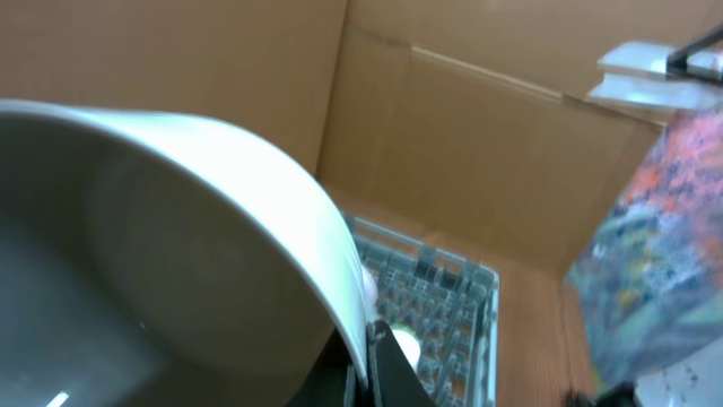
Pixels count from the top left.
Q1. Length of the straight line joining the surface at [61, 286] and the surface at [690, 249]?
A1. 114.8 centimetres.

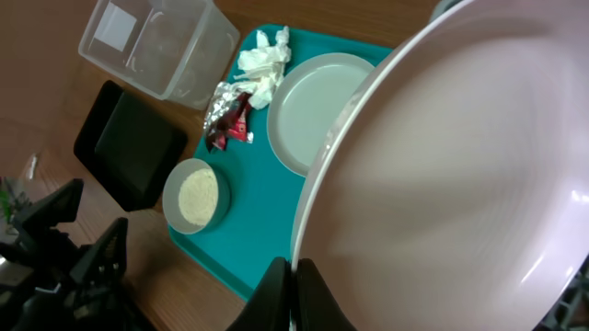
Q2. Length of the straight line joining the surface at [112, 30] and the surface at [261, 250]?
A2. 56.6 centimetres.

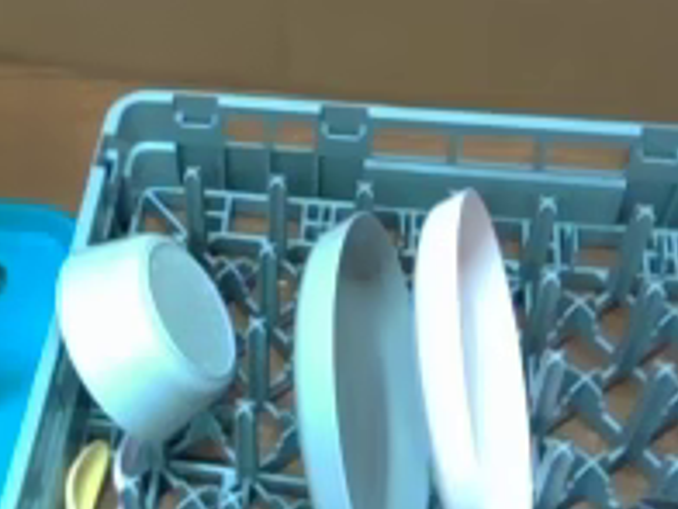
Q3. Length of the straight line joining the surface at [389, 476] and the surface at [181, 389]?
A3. 11.3 centimetres.

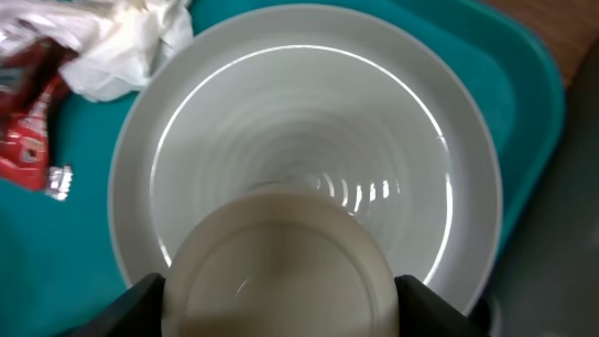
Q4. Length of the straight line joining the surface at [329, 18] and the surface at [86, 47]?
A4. 11.7 centimetres.

